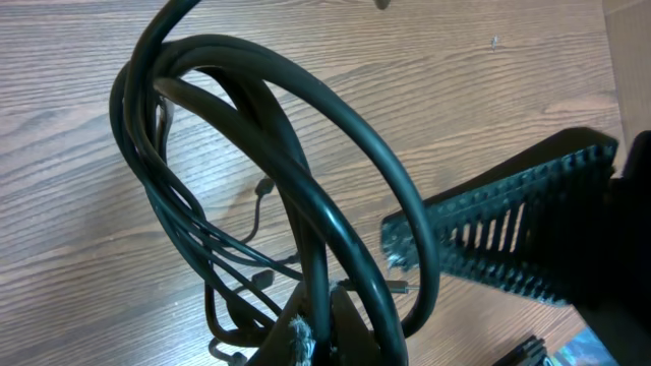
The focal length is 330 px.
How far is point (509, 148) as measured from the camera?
545mm

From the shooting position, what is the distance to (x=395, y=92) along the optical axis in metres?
0.45

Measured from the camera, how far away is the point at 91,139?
0.983ft

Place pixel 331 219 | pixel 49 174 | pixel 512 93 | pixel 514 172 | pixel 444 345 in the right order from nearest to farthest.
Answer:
pixel 331 219, pixel 514 172, pixel 49 174, pixel 444 345, pixel 512 93

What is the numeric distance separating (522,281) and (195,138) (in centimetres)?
31.1

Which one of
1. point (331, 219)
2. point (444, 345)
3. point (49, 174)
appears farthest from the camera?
point (444, 345)

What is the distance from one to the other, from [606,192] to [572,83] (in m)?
0.68

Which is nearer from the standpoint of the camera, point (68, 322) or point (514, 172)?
point (514, 172)

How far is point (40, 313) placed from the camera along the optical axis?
28.2 centimetres

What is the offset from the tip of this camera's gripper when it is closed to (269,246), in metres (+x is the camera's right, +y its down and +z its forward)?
(-0.063, 0.037, 0.274)

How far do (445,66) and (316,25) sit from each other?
20.7 cm

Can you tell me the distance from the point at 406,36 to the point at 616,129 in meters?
0.57

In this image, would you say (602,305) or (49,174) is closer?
(602,305)

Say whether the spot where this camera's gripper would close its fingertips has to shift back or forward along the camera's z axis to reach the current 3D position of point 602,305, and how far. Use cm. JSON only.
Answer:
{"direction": "forward", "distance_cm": 1.9}

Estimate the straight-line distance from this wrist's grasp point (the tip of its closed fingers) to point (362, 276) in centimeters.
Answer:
4.0

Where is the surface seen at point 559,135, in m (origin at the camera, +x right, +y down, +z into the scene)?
(0.081, -0.016, 0.113)

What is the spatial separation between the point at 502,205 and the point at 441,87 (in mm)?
421

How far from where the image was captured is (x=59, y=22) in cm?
29.1

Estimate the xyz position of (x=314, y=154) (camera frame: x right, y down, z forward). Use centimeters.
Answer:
(-1.4, -3.5, 39.5)

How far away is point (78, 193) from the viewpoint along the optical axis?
0.29 m

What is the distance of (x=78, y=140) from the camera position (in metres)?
0.29

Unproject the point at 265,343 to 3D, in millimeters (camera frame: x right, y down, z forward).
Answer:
(-11, 30, 61)

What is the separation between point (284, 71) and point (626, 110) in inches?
35.69

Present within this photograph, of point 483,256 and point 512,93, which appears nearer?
point 483,256

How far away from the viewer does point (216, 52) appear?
7.1cm

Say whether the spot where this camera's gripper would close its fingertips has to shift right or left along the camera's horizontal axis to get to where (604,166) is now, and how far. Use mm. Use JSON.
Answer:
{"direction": "right", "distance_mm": 87}

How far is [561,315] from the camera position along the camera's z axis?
601mm
